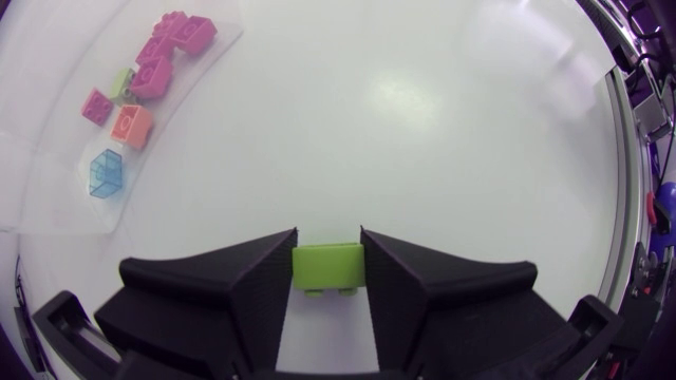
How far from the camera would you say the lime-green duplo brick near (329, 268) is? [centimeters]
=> 9.7 centimeters
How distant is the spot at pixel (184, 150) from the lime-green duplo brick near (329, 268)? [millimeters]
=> 133 millimeters
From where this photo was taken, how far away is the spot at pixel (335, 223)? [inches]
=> 5.2 inches
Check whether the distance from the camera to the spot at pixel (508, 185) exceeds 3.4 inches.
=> yep
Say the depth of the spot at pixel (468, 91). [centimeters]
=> 14.8 centimeters
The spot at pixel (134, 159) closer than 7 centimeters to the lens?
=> nope
